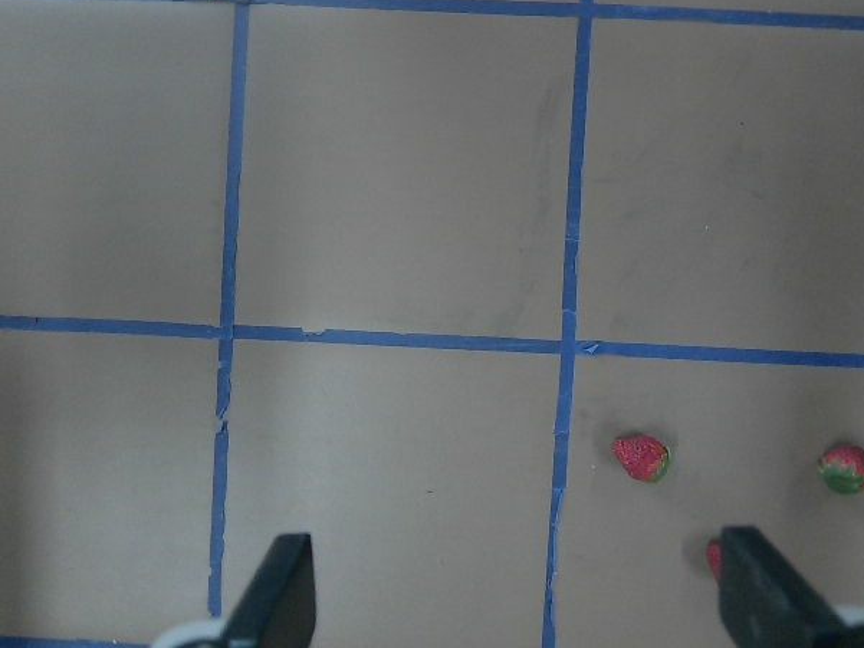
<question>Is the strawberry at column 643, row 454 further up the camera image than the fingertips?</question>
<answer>Yes.</answer>
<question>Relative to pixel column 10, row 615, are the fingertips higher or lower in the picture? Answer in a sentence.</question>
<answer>In the picture, the fingertips appear higher than pixel column 10, row 615.</answer>
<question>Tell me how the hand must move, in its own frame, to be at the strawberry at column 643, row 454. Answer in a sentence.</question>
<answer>Move the gripper 107 mm right, 73 mm down and 285 mm forward.</answer>
